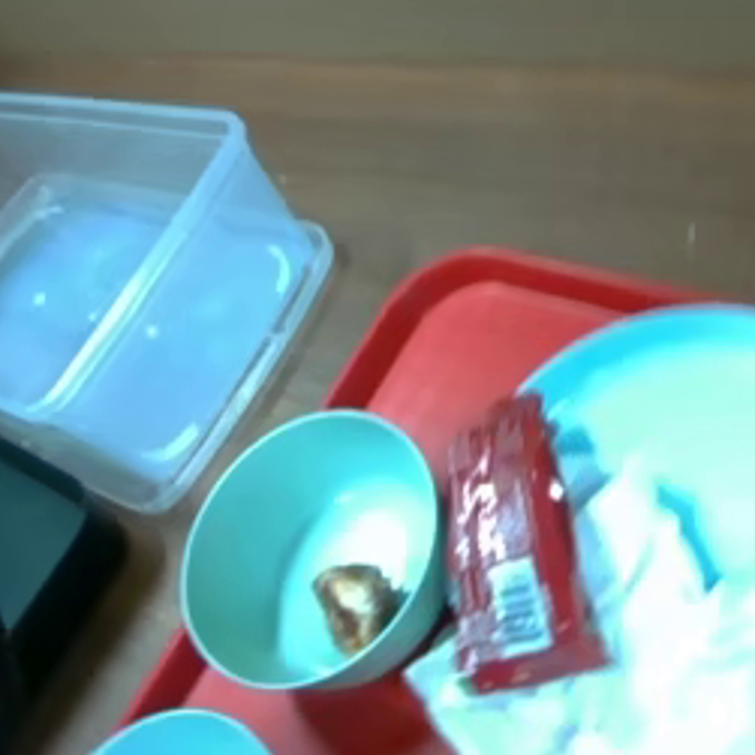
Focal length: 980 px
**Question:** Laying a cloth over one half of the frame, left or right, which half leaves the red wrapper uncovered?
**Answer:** left

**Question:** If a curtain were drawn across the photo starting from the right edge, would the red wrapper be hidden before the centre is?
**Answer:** yes

